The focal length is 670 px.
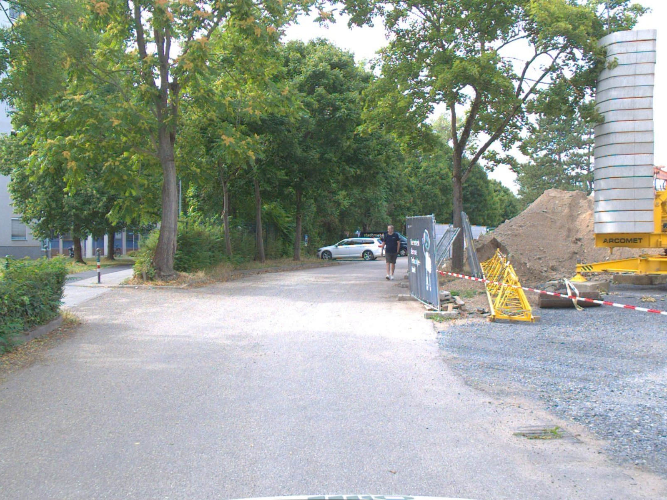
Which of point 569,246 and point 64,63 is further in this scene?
point 569,246

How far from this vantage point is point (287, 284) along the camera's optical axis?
21014 millimetres

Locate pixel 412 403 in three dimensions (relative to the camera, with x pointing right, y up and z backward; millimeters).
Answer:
(753, -1402, -6474)

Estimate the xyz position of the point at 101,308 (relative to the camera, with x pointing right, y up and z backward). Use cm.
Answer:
(-496, -120, -1432)

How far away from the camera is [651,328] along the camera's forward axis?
12.3 metres

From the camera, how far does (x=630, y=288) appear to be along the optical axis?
18.7m

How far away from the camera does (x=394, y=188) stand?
5730cm

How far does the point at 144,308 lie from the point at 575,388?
31.8 feet

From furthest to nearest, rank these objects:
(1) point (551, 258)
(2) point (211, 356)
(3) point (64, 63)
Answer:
(1) point (551, 258) → (3) point (64, 63) → (2) point (211, 356)

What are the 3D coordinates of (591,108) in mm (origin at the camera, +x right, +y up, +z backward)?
(7681, 4020, -20087)

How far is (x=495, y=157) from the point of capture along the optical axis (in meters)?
25.3

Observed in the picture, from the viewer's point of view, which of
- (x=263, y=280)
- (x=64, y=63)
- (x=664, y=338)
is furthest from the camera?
(x=263, y=280)

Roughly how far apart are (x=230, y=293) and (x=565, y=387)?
1195 cm

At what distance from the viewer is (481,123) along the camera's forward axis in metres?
25.5

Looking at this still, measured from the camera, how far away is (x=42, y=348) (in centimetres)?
908

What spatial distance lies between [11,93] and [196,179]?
10.9 m

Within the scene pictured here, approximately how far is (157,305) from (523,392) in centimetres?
992

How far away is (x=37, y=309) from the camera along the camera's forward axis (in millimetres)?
10068

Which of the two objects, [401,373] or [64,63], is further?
[64,63]

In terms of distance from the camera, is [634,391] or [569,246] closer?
[634,391]

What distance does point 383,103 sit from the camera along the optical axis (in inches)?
828

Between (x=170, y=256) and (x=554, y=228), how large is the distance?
757 inches

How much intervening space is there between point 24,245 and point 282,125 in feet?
109
